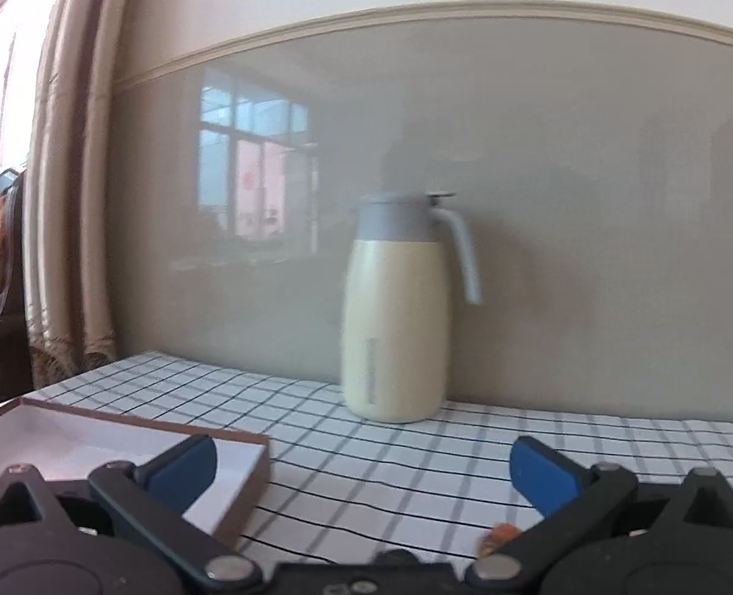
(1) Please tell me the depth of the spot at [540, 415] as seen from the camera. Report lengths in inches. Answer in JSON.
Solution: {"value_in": 21.4}
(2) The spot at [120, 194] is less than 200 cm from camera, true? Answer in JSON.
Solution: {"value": true}
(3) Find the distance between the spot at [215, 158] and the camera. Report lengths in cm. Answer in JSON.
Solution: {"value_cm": 71.0}
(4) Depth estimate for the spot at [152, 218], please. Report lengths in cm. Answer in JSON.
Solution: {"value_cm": 77.1}
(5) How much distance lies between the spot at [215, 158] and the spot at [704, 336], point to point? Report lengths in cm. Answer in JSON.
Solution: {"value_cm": 79.0}
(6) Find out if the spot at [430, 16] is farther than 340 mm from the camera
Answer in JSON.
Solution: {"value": true}
